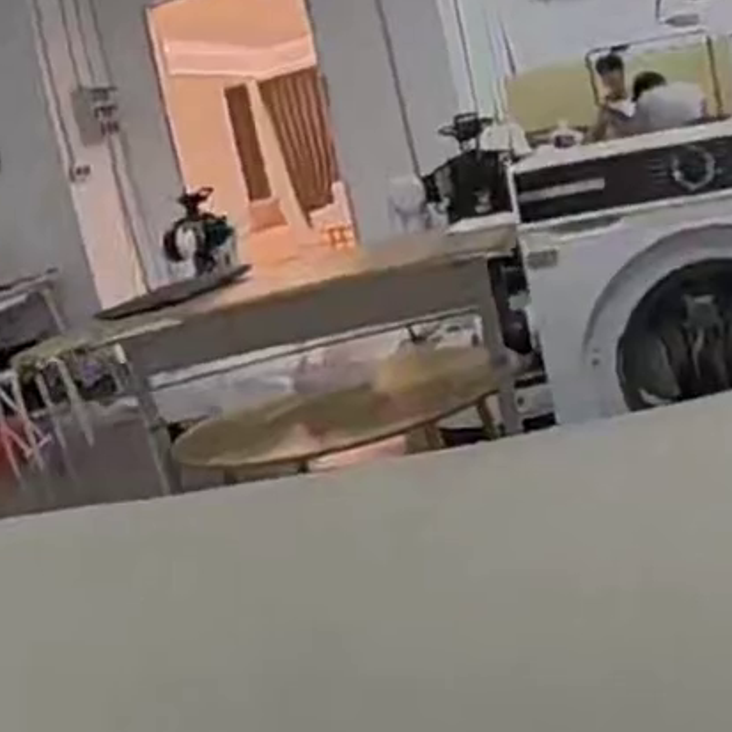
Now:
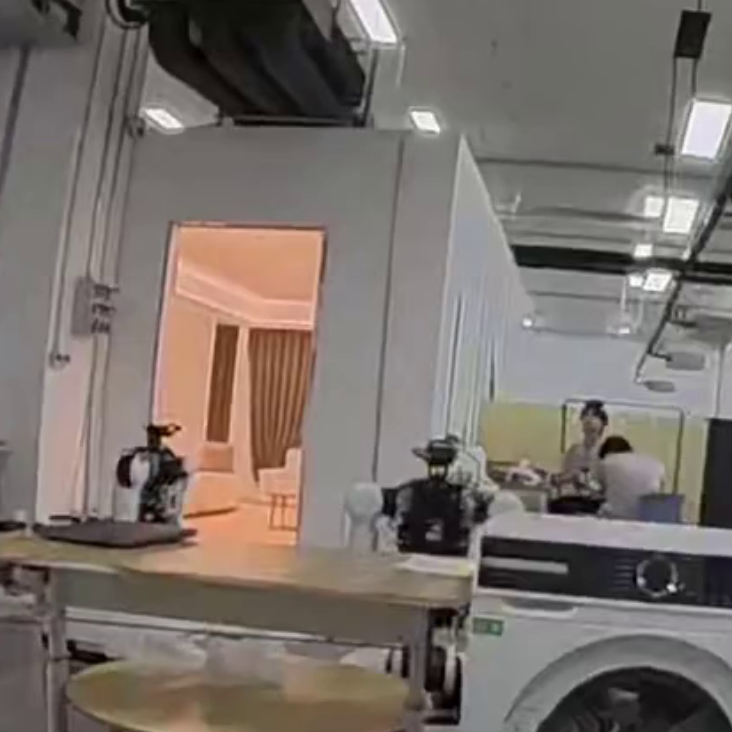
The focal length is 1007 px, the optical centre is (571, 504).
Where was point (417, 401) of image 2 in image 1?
[439, 94]
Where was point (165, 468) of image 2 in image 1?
[211, 231]
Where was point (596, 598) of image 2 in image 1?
[640, 203]
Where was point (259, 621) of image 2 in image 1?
[335, 326]
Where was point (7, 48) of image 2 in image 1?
out of view
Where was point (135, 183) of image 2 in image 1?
out of view
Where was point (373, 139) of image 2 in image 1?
out of view
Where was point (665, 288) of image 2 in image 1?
out of view
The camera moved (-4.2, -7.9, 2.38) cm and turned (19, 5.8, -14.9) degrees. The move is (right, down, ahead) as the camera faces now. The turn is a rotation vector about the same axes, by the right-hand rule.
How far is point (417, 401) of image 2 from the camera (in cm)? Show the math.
In image 1: (439, 94)
Lens distortion: too large to triangulate
Depth: about 664.8 cm
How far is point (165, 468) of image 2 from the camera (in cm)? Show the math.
In image 1: (211, 231)
Lens distortion: too large to triangulate
Depth: about 378.0 cm
